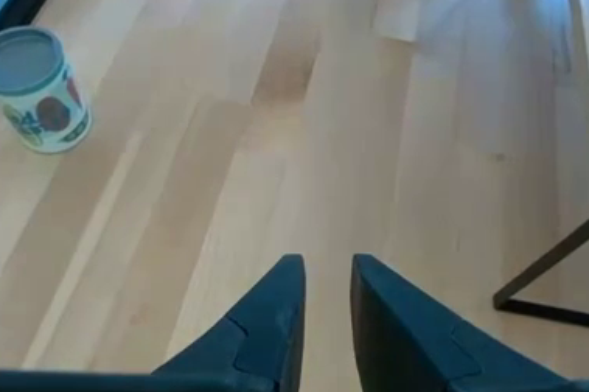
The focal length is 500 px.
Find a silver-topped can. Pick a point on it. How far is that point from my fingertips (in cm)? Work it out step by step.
Where the fingertips would meet: pixel (326, 277), depth ≈ 11.0 cm
Silver-topped can: pixel (20, 66), depth ≈ 38.0 cm
Forward = object depth - fingertip depth = 38.0 - 11.0 = 27.0 cm
Right of the fingertips ≈ -20.7 cm
Down from the fingertips ≈ -11.3 cm
Distance = √(forward² + right² + down²) = √(27.0² + (-20.7)² + (-11.3)²) = 35.8 cm
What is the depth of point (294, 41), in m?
0.512
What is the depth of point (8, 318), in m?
0.366
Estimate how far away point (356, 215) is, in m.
0.419
